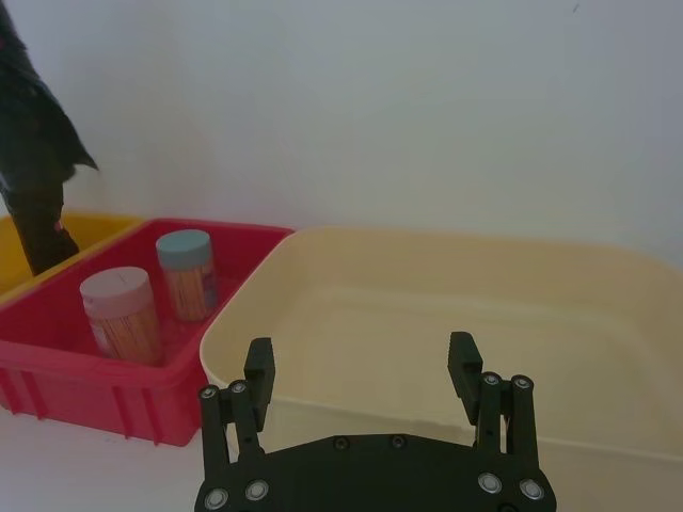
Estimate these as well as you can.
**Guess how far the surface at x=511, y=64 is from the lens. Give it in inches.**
13.9

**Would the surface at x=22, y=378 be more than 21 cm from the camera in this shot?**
Yes

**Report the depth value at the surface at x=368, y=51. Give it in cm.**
37.6

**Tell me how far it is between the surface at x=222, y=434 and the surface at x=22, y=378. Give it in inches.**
9.0

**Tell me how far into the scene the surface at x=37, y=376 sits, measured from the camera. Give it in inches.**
11.0

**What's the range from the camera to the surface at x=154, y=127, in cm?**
46.1

